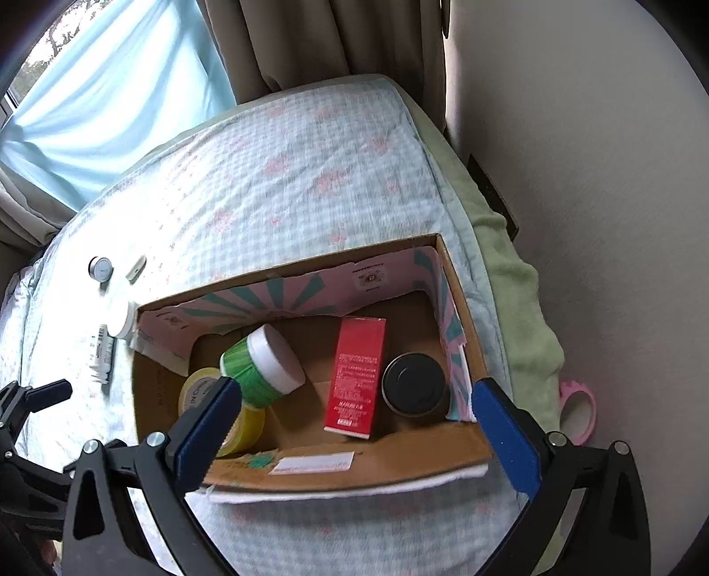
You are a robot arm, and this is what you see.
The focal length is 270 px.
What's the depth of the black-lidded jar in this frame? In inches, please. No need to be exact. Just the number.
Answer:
8
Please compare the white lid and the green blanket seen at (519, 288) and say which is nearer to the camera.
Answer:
white lid
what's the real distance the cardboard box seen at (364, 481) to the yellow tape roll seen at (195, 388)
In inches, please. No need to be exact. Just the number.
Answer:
8
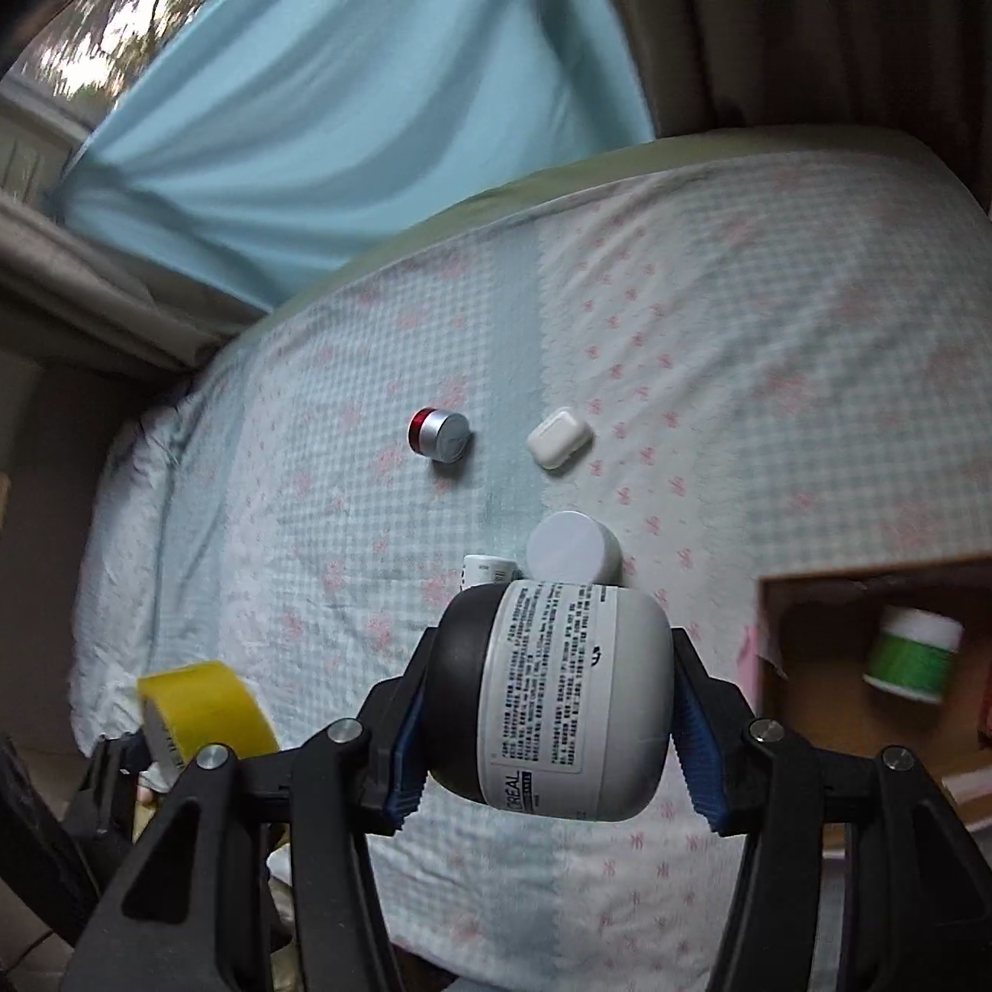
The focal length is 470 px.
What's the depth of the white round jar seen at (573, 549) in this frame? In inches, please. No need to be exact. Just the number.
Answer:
15
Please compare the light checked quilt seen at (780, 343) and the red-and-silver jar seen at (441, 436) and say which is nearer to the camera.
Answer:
light checked quilt
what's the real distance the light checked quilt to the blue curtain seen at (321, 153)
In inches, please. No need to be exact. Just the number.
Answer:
35
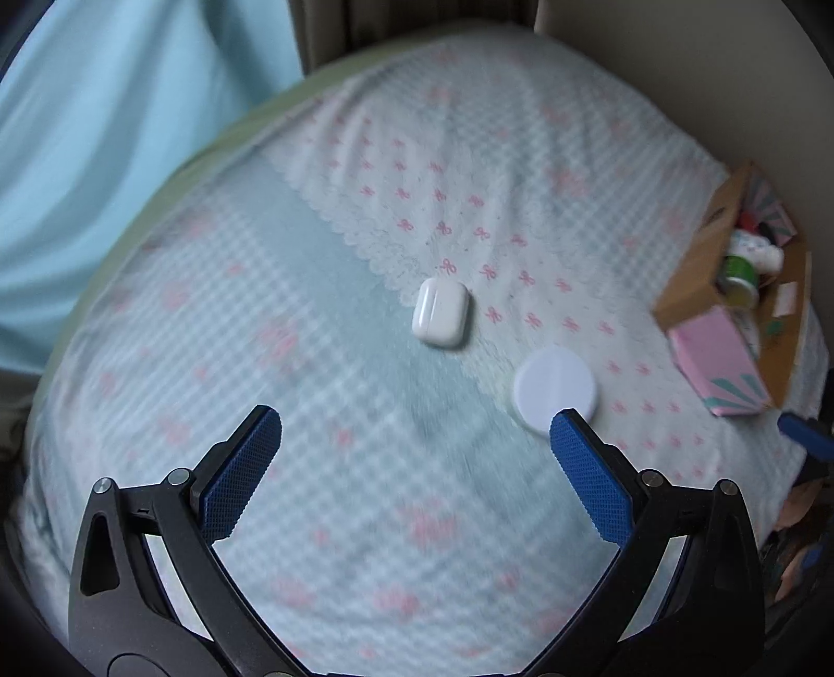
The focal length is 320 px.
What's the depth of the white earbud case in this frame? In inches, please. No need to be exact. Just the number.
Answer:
10
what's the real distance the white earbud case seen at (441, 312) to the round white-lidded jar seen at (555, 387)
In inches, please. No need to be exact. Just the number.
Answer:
4
